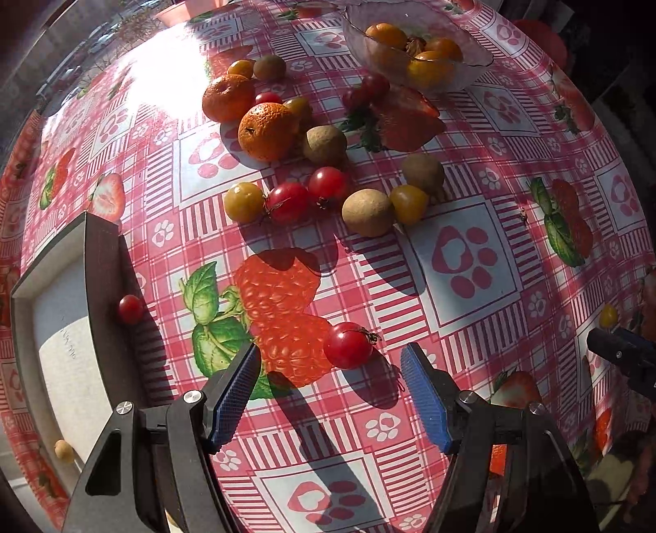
Give me the depth of the red cherry tomato at (x=347, y=345). Use mm. Digits only.
=> 107
How do the surface at (x=181, y=200) and the small red tomato at (x=130, y=309) compare, which is closer to the camera?
=> small red tomato at (x=130, y=309)
What depth would a depth sensor at the camera report for the surface at (x=174, y=448)? Use mm. Digits only.
=> 47
Say the depth of the surface at (x=515, y=187). Use mm. Digits only.
=> 139
In terms of distance from the camera, does the surface at (x=433, y=145) exceed the surface at (x=413, y=358)?
=> Yes
Give an estimate of the distance between the small red tomato at (x=130, y=309) and the surface at (x=181, y=200). Use mm. Digits only.
=> 75
How far does the camera sit from the surface at (x=438, y=298)? Use mm. Digits only.
=> 128
Can you estimate how far the red cherry tomato at (x=347, y=345) is from the surface at (x=438, y=298)? Use mm. Digits only.
=> 58
